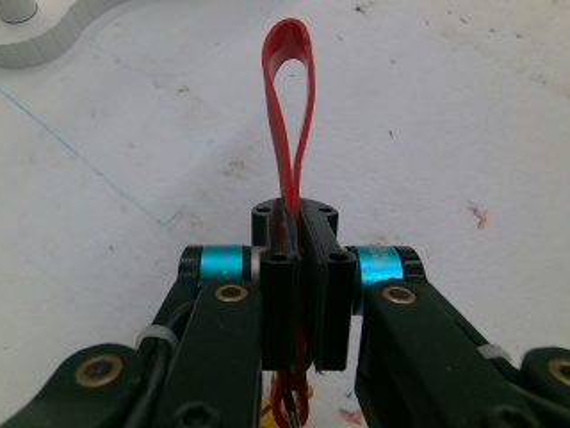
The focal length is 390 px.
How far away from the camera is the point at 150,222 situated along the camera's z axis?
16.2cm

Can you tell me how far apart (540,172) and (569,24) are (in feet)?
0.352

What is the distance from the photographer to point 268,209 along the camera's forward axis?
0.112m

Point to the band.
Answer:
[291,107]

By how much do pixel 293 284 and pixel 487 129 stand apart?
0.157 m

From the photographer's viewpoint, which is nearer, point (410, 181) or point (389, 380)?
point (389, 380)

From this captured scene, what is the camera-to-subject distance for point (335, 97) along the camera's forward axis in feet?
0.649

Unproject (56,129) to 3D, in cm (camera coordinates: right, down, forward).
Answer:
(-11.3, -4.2, 18.1)

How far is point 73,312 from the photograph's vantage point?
0.144 meters

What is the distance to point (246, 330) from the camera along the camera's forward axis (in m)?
0.062

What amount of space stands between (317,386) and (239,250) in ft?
0.238

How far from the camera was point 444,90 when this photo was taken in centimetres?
20.3

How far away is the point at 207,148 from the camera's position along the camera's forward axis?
18.0 cm

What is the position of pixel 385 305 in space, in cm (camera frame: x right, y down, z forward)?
(1.8, 1.6, 7.1)

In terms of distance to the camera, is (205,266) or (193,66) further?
(193,66)

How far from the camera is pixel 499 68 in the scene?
8.34 inches

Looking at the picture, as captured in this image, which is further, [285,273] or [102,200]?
[102,200]

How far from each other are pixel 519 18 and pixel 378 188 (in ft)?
0.477
